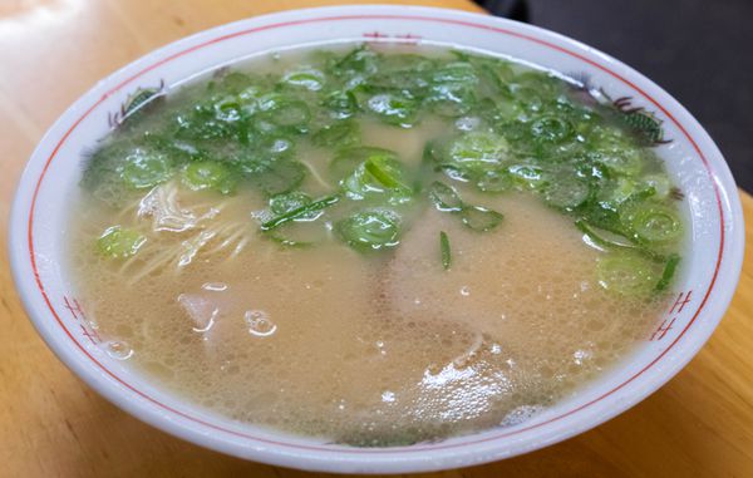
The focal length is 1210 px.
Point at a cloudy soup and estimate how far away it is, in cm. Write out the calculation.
Pixel: (377, 240)
Edge pixels: (70, 250), (683, 235)
Span in pixels = sqrt((683 - 70)^2 + (250 - 235)^2) = 613 px
Physical span ≈ 17.5 cm
Distance from the camera = focal length * physical span / span in pixels = 1210 * 17.5 / 613 = 34.5 cm
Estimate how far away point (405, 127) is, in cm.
38.8
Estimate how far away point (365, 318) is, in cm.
32.4
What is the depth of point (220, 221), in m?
0.352
